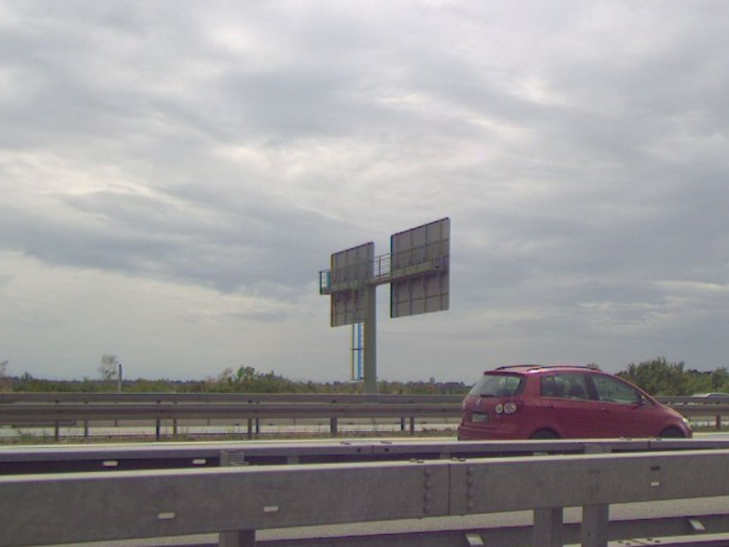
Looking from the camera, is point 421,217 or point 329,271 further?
point 329,271

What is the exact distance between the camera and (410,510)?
10.1ft

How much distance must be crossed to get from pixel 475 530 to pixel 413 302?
42086mm

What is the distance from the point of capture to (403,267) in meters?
45.6

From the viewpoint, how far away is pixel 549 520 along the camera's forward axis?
140 inches

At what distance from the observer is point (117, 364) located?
44.5 m

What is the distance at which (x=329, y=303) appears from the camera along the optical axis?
55.8 metres

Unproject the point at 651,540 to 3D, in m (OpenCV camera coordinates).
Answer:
(1.38, 1.22, 4.25)

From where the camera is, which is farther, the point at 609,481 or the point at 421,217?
the point at 421,217

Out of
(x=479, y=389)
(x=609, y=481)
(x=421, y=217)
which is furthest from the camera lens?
(x=421, y=217)

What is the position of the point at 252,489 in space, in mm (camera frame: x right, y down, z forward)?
(-346, 644, 2822)

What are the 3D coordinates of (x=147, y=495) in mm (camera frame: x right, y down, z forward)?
(-638, 626, 2687)

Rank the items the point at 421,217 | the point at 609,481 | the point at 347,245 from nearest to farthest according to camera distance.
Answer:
1. the point at 609,481
2. the point at 421,217
3. the point at 347,245

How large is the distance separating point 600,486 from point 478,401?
9.82m

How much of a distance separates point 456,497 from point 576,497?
1.83ft

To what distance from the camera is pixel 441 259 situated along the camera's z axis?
144 feet

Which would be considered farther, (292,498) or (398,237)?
(398,237)

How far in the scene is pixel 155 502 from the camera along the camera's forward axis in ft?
8.82

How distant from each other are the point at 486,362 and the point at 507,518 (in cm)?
964

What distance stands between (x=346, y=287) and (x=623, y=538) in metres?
49.5

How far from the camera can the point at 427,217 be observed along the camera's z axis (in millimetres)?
45582

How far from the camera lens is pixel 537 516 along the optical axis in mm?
3587

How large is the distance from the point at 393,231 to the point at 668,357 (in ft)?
103
